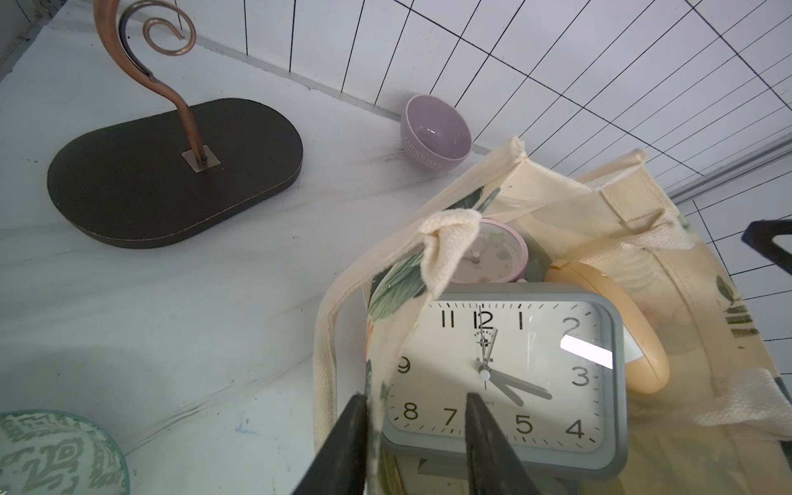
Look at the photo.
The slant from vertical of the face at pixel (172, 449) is 90 degrees.
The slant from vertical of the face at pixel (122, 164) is 89 degrees.
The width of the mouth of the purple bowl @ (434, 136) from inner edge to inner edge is 4.1 in.
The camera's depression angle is 57 degrees.
